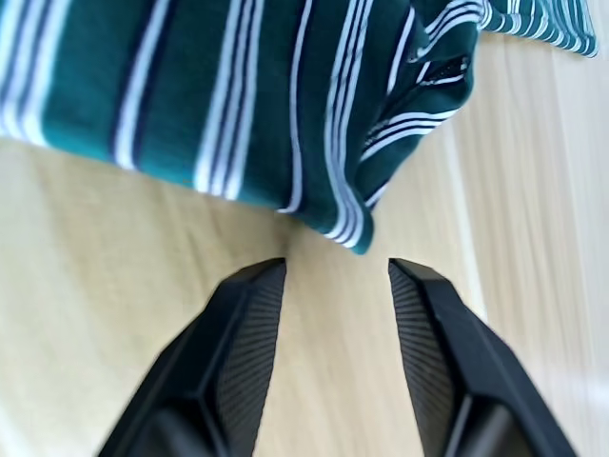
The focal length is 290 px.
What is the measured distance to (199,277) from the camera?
9.9 cm

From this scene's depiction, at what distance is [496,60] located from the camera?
16.8cm

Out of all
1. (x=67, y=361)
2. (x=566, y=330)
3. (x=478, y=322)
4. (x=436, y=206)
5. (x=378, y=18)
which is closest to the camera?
(x=478, y=322)

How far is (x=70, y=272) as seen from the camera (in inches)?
3.34

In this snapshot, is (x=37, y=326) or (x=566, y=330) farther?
(x=566, y=330)

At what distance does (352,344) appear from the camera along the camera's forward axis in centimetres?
12.6

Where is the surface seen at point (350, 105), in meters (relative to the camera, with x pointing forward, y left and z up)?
(0.111, -0.015, 0.054)

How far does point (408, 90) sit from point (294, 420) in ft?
0.48

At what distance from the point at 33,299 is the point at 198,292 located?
44mm

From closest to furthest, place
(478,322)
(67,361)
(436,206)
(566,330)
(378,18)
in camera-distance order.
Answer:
(478,322) < (67,361) < (378,18) < (436,206) < (566,330)

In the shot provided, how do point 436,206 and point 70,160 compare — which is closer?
point 70,160

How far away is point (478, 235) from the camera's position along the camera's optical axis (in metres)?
0.17

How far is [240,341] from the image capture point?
61 millimetres

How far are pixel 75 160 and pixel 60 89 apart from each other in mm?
19

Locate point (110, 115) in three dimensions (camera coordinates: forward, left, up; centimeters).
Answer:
(7.6, 5.3, 3.4)

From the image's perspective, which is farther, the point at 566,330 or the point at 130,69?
the point at 566,330

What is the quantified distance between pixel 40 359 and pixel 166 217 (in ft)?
0.17

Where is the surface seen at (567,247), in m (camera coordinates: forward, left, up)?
(0.226, -0.201, -0.001)

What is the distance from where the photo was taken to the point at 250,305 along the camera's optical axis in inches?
2.67

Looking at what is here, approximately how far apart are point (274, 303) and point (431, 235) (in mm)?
96

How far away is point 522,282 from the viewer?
0.19m

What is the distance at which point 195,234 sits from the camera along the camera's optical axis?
0.319 feet
